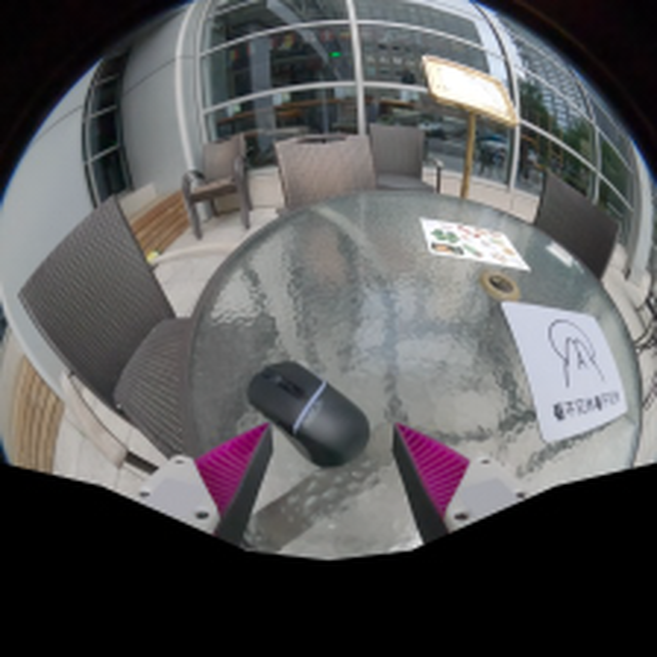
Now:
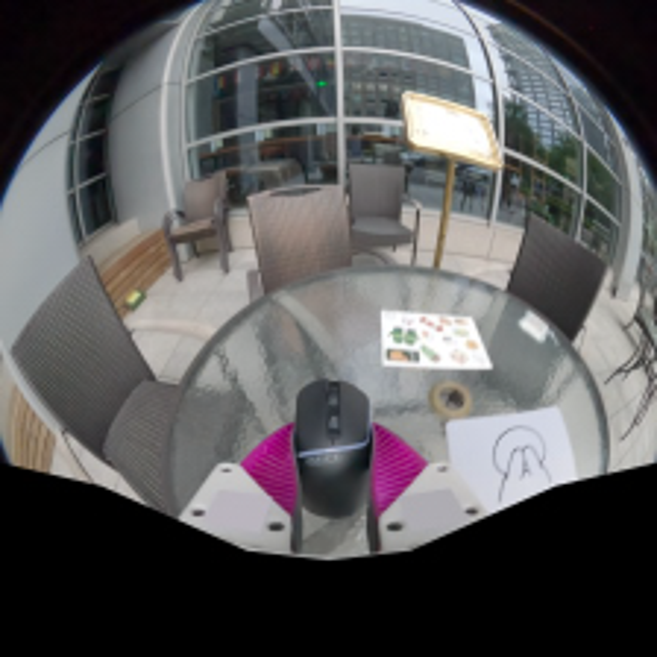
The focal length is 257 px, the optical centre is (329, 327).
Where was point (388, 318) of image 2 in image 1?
[428, 223]
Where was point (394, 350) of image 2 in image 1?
[438, 244]
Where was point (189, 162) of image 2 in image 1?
[206, 127]
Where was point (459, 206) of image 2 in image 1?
[477, 173]
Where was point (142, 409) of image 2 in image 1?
[160, 346]
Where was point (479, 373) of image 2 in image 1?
[520, 273]
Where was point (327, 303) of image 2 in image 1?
[366, 211]
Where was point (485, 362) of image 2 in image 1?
[523, 265]
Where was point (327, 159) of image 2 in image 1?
[345, 122]
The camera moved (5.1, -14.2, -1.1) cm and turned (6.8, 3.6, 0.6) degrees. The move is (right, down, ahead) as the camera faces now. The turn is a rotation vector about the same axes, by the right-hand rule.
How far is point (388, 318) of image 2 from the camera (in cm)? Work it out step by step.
In image 1: (428, 223)
Lens distortion: too large to triangulate
Depth ≈ 52.8 cm
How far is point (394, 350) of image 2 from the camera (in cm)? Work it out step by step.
In image 1: (438, 244)
Lens distortion: too large to triangulate
Depth ≈ 45.6 cm
